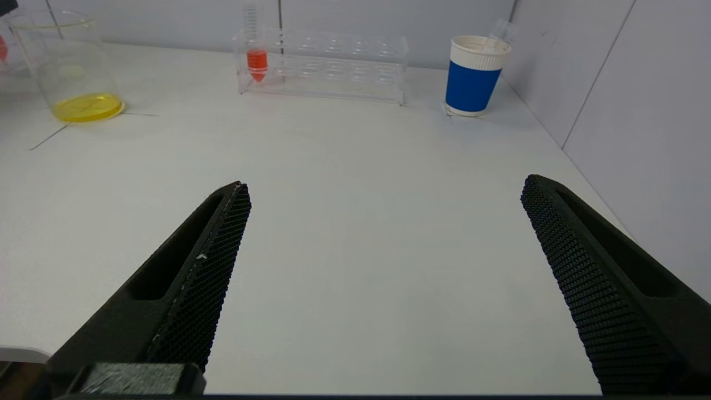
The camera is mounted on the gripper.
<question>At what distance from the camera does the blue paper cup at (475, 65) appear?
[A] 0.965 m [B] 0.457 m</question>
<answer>[B]</answer>
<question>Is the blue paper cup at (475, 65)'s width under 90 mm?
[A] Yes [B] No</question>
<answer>[A]</answer>
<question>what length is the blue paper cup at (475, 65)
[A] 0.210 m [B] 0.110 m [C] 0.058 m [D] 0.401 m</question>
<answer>[B]</answer>
